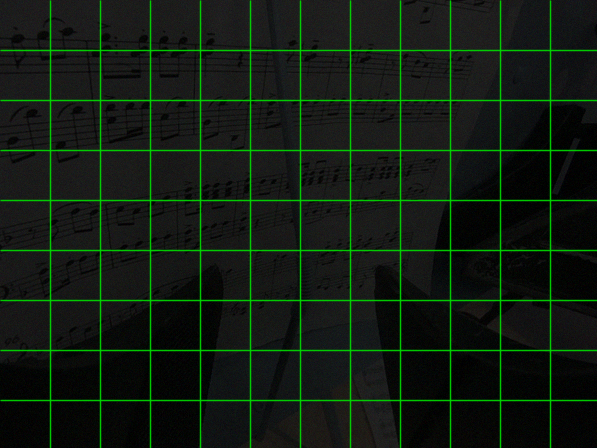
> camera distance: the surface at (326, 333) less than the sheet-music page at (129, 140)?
No
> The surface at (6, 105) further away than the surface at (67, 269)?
No
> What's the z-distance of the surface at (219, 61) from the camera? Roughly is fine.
Looks like 11 cm.
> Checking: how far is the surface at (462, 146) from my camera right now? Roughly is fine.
About 19 cm from the camera.
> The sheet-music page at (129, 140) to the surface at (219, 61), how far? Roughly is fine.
Around 3 cm, point to point.
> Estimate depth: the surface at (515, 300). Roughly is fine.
Estimated at 68 cm.
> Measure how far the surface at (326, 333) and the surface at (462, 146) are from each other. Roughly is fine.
approx 11 cm
